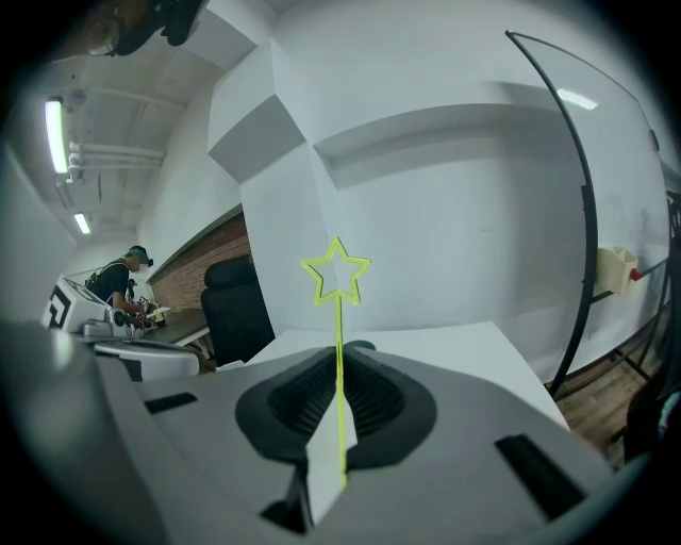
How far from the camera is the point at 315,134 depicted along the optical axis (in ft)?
1.59

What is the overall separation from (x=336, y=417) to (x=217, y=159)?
968mm

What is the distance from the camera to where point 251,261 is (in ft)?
2.80

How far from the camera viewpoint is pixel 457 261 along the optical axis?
1.797ft

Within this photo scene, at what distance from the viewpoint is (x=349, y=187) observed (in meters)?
0.64

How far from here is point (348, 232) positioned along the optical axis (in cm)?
68.4

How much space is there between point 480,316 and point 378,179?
724mm

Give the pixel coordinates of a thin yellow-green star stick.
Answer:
(338, 318)

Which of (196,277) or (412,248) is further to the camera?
(196,277)

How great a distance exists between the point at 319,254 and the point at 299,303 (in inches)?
9.01

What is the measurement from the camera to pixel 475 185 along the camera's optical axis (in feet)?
1.51

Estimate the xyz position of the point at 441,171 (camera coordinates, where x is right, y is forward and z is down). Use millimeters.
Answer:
(383, 499, -375)

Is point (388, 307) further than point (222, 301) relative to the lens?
No

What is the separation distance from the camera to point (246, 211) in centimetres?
65.1

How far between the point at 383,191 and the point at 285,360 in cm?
66.3

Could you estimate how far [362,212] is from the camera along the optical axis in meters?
0.65

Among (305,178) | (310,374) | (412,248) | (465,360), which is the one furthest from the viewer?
(412,248)

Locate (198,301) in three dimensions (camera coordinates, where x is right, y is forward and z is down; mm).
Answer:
(-1619, 1461, 362)
